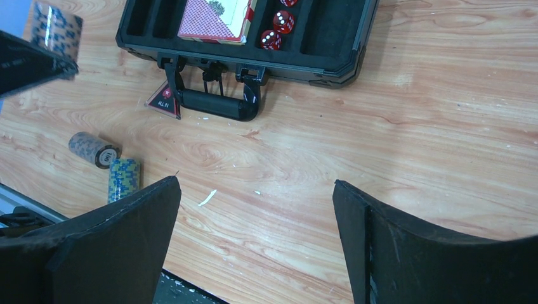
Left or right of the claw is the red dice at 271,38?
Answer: right
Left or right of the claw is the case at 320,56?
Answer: right
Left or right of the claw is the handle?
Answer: left
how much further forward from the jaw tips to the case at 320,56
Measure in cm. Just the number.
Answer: 15.7
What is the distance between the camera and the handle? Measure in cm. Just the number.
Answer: 32.4
